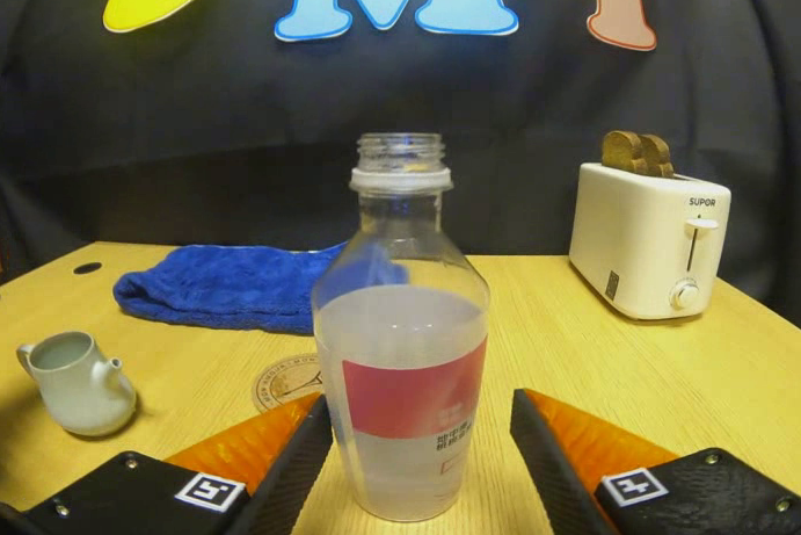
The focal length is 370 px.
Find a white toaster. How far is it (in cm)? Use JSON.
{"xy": [649, 221], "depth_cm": 31.0}
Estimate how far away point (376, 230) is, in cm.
10.9
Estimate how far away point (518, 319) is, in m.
0.380
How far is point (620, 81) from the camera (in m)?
0.489
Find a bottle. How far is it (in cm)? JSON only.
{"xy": [401, 290], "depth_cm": 10.2}
